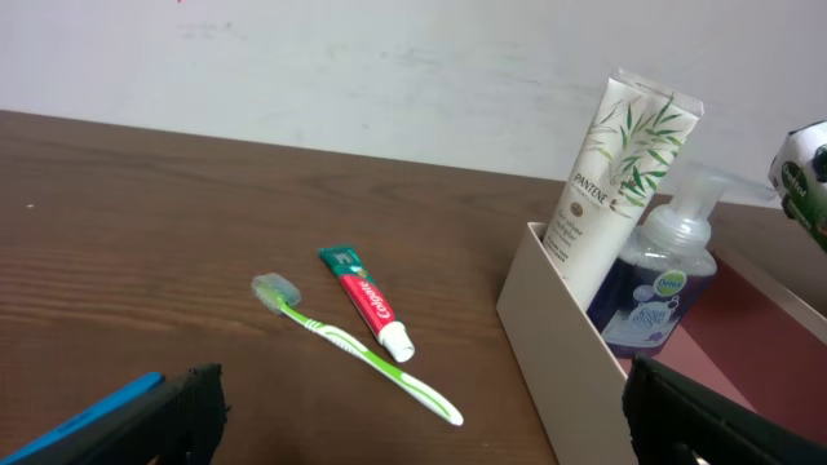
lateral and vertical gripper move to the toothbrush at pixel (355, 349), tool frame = 0.043m to the left, 0.133m down.
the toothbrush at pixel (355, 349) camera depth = 0.298m.
